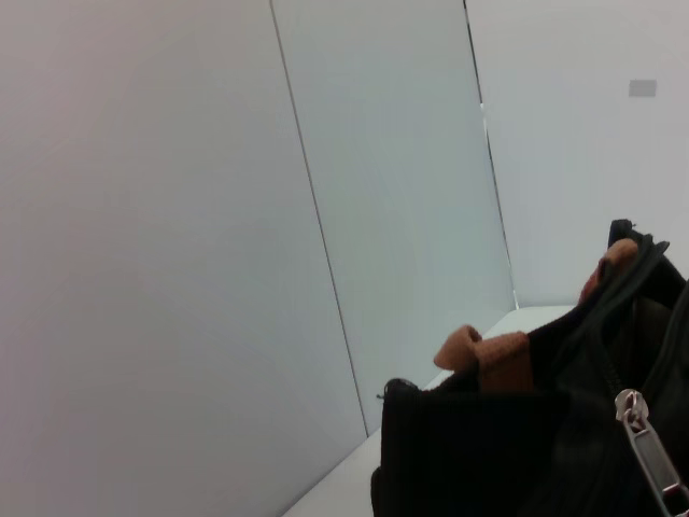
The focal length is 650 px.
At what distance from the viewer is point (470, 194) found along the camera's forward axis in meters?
0.909

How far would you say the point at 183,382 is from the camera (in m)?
0.526

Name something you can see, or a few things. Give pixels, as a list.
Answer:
- bag (483, 463)

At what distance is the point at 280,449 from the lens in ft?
1.995

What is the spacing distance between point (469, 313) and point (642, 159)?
11.48 inches

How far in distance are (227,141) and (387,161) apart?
240 millimetres

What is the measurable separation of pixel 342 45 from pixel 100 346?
0.411m

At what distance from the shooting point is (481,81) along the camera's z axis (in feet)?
3.009

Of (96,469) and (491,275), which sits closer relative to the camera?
(96,469)

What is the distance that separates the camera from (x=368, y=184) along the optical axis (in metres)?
0.730

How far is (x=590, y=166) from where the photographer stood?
34.31 inches

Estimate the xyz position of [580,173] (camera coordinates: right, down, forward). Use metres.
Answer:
(0.324, -0.116, 0.881)

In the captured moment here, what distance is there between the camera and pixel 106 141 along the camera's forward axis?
1.580 ft

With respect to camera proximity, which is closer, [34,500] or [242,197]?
[34,500]

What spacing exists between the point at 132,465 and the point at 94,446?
0.037m

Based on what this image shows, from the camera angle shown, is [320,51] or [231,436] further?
[320,51]

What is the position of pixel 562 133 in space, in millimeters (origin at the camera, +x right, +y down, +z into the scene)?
(299, -170, 878)

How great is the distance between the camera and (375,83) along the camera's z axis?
74.6 cm
